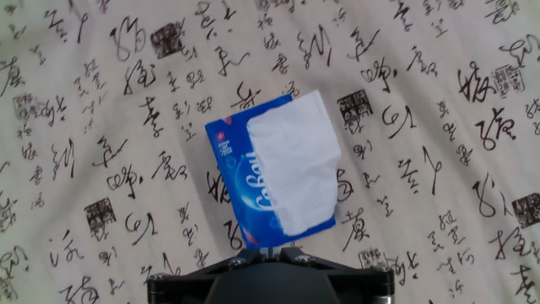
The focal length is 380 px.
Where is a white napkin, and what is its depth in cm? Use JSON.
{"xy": [293, 138], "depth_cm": 36.7}
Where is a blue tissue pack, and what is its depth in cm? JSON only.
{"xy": [263, 235], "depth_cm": 37.0}
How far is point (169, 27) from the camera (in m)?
0.430
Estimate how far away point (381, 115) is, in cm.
41.3
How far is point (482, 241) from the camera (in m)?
0.402
